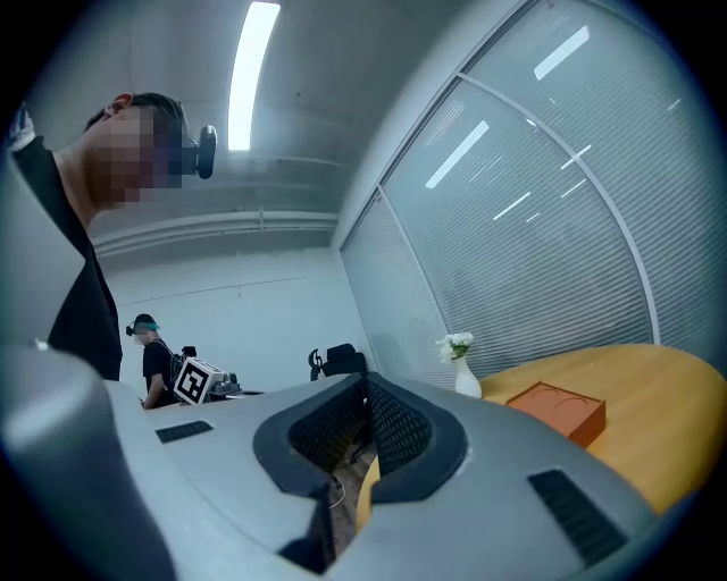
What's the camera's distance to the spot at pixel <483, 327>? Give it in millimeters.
882

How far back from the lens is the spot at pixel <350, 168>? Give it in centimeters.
177.5

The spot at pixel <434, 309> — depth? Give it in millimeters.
1158

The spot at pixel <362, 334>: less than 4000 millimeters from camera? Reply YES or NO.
YES.

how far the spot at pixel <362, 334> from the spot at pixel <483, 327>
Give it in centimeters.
140.6

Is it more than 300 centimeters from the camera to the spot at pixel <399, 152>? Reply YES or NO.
NO.

